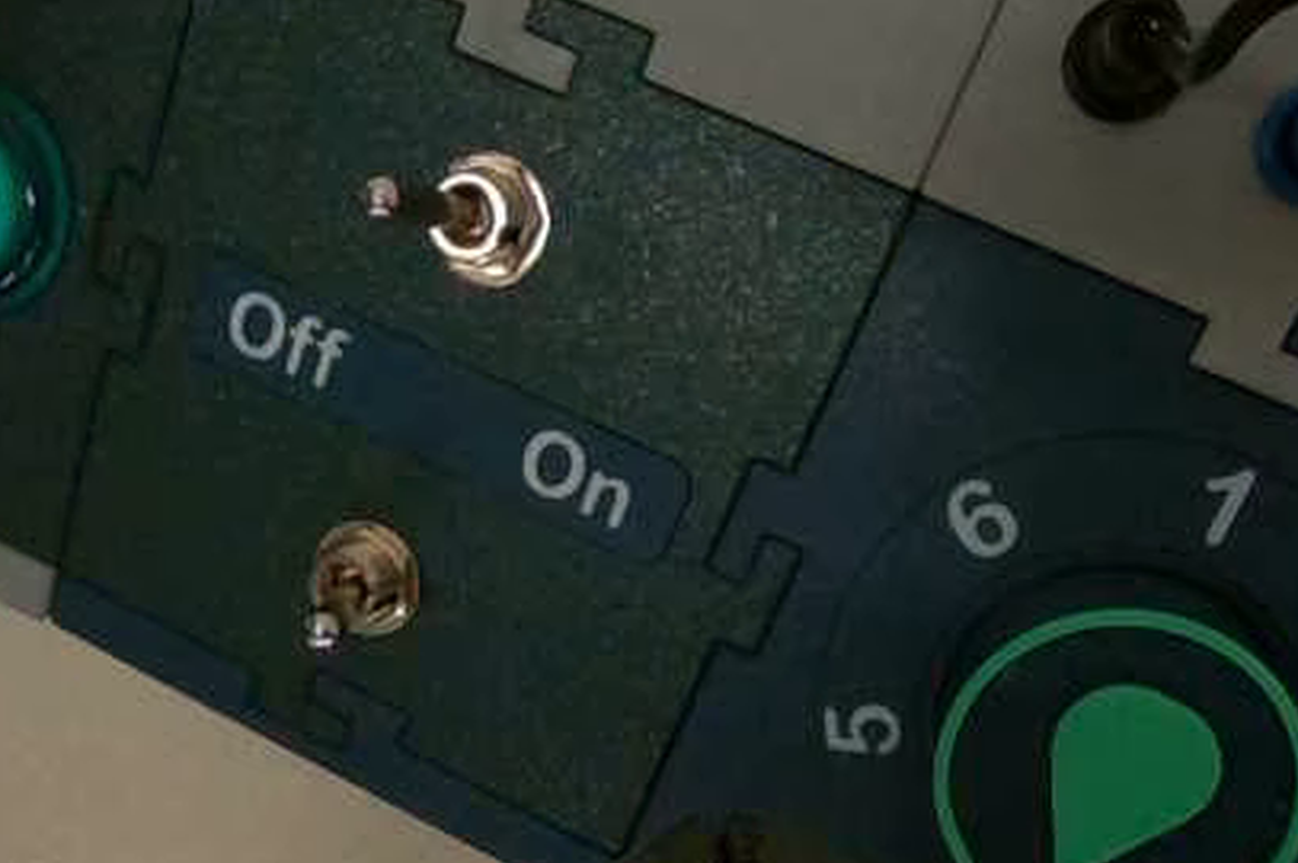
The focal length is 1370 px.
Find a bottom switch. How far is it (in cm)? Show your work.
Position in the image: (359, 580)
Endpoints: (362, 519), (362, 637)
Apparent size = 637 - 519 = 118 px
Physical size ≈ 1.7 cm
Distance = focal length · physical size / apparent size = 1370 · 1.7 / 118 = 19.7 cm
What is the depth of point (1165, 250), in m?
0.16
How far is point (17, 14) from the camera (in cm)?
19.1
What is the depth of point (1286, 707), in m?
0.15
